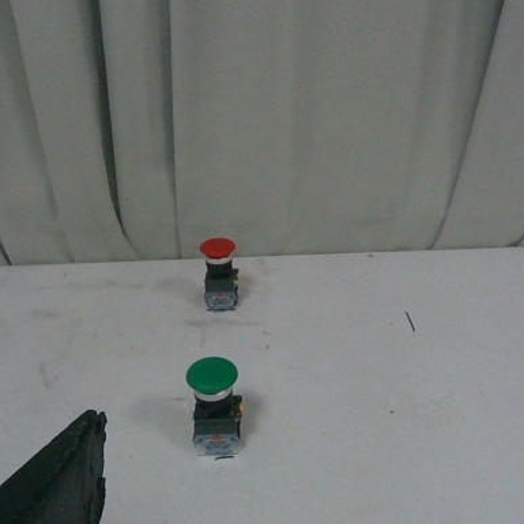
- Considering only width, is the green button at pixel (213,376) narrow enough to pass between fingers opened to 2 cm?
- nope
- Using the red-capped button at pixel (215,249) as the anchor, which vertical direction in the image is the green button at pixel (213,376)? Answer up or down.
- down
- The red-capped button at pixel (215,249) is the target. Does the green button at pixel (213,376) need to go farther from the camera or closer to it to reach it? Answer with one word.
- farther
